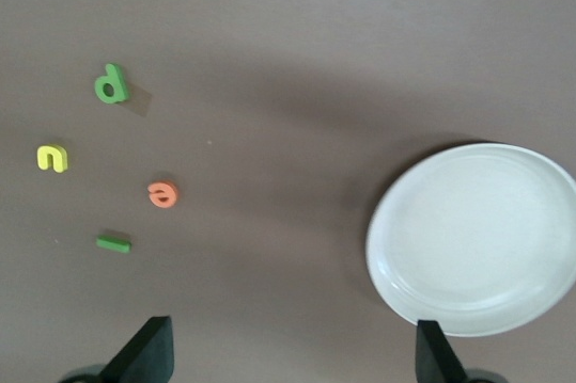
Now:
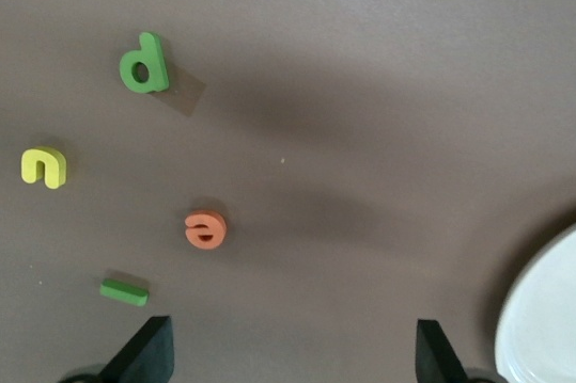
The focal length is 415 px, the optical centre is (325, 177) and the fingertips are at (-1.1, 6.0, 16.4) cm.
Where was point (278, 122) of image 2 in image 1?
[204, 116]
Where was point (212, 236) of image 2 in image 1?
[168, 198]
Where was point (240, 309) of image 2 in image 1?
[194, 249]
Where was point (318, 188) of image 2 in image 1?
[238, 159]
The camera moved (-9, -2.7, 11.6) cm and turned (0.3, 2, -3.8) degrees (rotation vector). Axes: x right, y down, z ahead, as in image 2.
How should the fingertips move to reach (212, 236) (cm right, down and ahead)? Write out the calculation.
In image 1: (168, 198)
Lens distortion: small
Corrected for the turn = (168, 198) rotated by (-0.3, -2, 3.8) degrees = (150, 189)
Shift in x = 150 - 212 = -62 px
Pixels from centre = 150 - 325 = -175 px
Depth = (focal length × move right - pixels from centre × move ahead) / shift = (415 × (-9) - (-175) × 11.6) / (-62) = (-3735 - (-2030)) / (-62) = -1705 / (-62) = 27.5 cm
Right of the camera = (x - centre x) × depth / focal length = (212 - 325) × 27.5 / 415 = -7.5 cm
Down from the camera = (y - centre y) × depth / focal length = (236 - 177) × 27.5 / 415 = 3.9 cm
From the fingertips = (right, down, depth) - fingertips = (-7.5, 3.9, 27.5) - (-1.1, 6.0, 16.4) = (-6.4, -2.1, 11.1) cm
Between the fingers? no
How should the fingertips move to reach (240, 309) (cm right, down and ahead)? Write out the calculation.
In image 1: (194, 249)
Lens distortion: small
Corrected for the turn = (194, 249) rotated by (-0.3, -2, 3.8) degrees = (173, 243)
Shift in x = 173 - 240 = -67 px
Pixels from centre = 173 - 325 = -152 px
Depth = (focal length × move right - pixels from centre × move ahead) / shift = (415 × (-9) - (-152) × 11.6) / (-67) = (-3735 - (-1763.2)) / (-67) = -1971.8 / (-67) = 29.4 cm
Right of the camera = (x - centre x) × depth / focal length = (240 - 325) × 29.4 / 415 = -6.0 cm
Down from the camera = (y - centre y) × depth / focal length = (309 - 177) × 29.4 / 415 = 9.4 cm
From the fingertips = (right, down, depth) - fingertips = (-6.0, 9.4, 29.4) - (-1.1, 6.0, 16.4) = (-4.9, 3.4, 13.0) cm
Between the fingers? no
